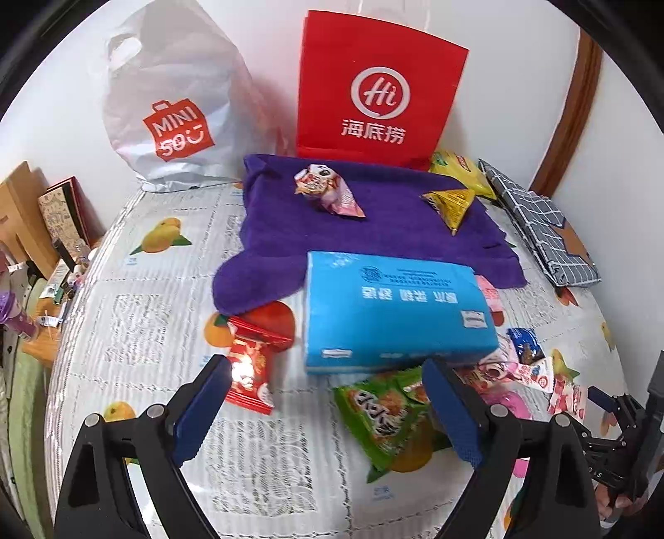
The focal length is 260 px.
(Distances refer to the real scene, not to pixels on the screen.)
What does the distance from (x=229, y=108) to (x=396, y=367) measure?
13.36 inches

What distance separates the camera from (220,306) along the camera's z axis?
21.0cm

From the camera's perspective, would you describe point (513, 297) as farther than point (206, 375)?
Yes

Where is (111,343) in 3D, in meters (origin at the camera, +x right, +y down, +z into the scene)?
(-0.214, 0.054, 0.180)

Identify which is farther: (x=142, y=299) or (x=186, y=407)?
(x=142, y=299)

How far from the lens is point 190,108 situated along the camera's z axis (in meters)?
0.225

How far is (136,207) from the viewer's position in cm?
30.2

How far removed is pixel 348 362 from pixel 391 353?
30 millimetres

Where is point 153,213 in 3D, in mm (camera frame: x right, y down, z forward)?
(-253, -108, 294)

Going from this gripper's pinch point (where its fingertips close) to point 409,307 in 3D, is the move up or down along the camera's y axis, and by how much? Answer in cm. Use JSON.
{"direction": "up", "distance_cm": 2.1}

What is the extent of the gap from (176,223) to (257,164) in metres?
0.134

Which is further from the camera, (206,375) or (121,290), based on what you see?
(121,290)

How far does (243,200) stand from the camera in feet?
0.960

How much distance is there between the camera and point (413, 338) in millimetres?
164

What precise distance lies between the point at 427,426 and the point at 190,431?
0.593ft

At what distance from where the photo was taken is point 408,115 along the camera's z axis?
0.988ft

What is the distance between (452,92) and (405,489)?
474 mm

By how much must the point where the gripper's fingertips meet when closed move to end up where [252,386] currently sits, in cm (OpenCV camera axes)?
(-5.4, 3.5, 3.7)

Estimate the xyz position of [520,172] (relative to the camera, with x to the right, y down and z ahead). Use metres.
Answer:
(0.543, -0.328, 0.510)

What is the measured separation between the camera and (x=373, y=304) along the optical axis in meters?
0.173

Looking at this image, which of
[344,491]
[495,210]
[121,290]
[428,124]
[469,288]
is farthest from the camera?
[495,210]

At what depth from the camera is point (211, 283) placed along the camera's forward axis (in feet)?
0.781

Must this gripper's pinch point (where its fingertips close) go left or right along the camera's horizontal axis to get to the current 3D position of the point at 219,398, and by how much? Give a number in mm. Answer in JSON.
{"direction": "left", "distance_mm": 44}

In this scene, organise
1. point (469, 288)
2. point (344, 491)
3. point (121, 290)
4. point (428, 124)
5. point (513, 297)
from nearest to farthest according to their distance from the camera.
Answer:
point (344, 491) → point (469, 288) → point (121, 290) → point (513, 297) → point (428, 124)

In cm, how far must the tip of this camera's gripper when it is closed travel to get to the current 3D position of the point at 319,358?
3.3

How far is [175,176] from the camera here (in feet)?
1.012

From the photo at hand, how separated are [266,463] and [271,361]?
0.084 metres
